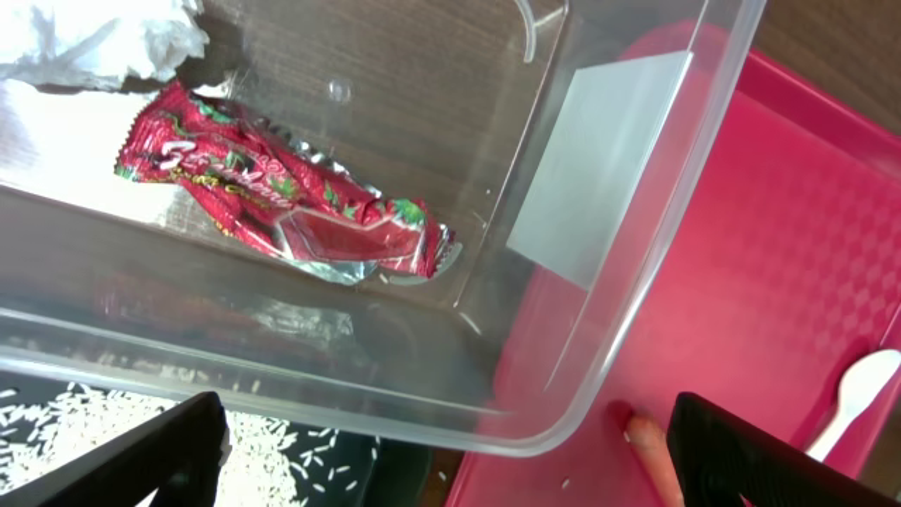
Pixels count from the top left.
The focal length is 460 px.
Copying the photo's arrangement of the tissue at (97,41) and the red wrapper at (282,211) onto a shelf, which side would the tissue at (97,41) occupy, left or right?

left

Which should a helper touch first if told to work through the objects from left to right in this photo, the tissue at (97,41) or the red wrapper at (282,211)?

the tissue

